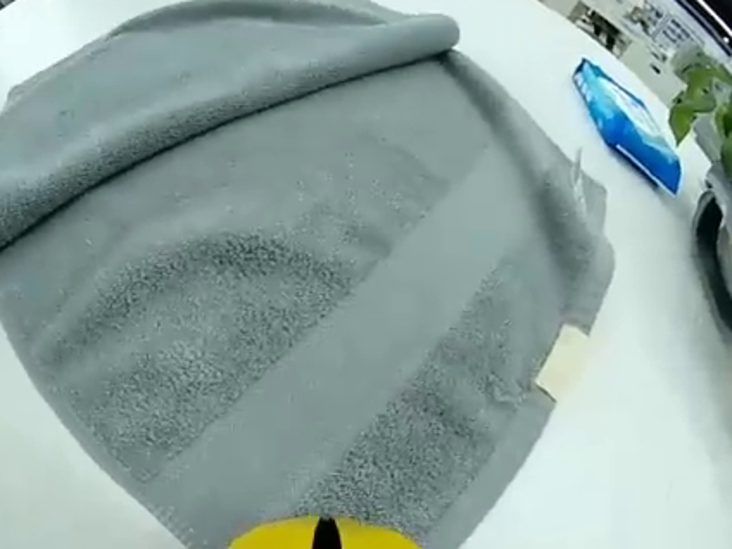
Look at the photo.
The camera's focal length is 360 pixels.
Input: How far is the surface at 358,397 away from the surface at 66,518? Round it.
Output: About 12 centimeters
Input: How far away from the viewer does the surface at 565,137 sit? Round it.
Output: About 26 centimeters
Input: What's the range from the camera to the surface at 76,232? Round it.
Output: About 13 centimeters
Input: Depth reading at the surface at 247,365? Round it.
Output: About 12 centimeters
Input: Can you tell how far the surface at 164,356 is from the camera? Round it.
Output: About 11 centimeters
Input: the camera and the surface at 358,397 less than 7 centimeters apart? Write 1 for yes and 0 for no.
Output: 0
